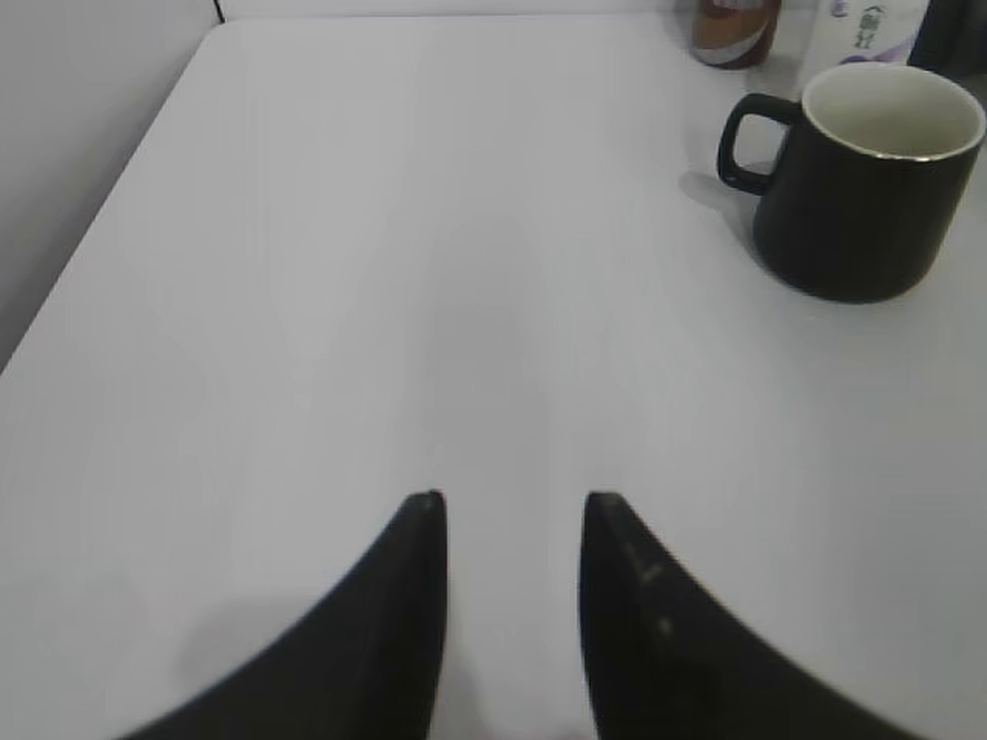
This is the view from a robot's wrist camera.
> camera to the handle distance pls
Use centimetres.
37.8 centimetres
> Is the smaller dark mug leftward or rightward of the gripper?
right
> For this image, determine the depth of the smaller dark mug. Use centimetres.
34.1 centimetres
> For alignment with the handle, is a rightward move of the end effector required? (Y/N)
Y
